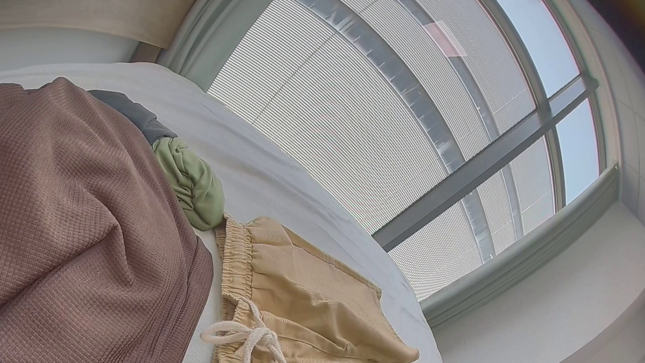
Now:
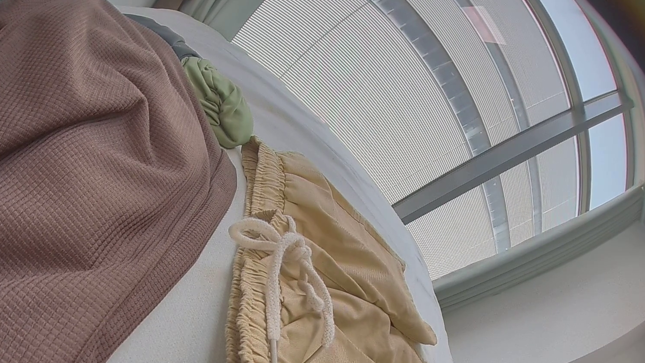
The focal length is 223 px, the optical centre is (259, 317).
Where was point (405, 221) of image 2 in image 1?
[388, 248]
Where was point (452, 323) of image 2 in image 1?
[444, 340]
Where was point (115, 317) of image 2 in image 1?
out of view
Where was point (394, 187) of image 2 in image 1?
[377, 213]
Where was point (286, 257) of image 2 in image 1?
[257, 353]
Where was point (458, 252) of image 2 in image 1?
[444, 269]
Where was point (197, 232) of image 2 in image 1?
[178, 338]
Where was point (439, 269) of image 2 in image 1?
[427, 289]
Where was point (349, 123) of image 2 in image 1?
[325, 160]
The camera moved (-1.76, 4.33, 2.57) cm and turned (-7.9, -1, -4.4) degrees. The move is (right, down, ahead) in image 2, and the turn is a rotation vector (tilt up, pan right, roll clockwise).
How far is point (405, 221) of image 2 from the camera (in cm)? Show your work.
In image 1: (388, 248)
Lens distortion: too large to triangulate
Depth ≈ 121.0 cm
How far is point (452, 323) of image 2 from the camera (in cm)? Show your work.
In image 1: (444, 340)
Lens distortion: too large to triangulate
Depth ≈ 159.5 cm
